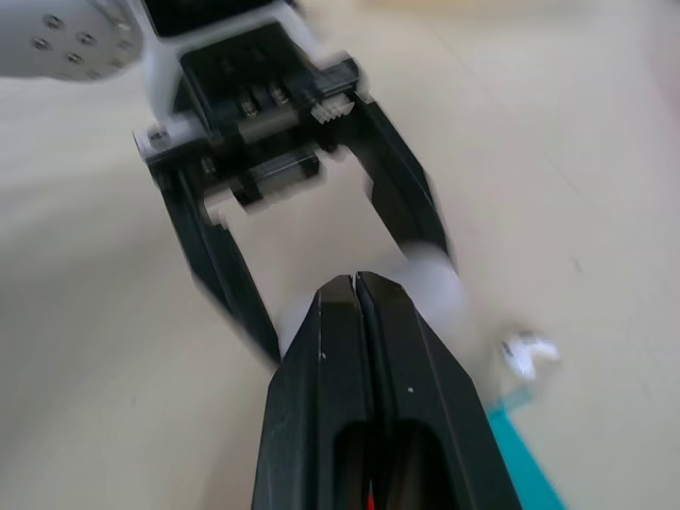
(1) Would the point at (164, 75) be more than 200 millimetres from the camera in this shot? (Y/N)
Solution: N
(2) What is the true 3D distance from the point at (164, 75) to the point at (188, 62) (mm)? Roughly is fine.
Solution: 13 millimetres
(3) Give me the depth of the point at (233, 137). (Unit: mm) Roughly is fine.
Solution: 129 millimetres
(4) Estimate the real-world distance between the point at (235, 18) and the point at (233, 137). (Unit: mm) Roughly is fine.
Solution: 41 millimetres
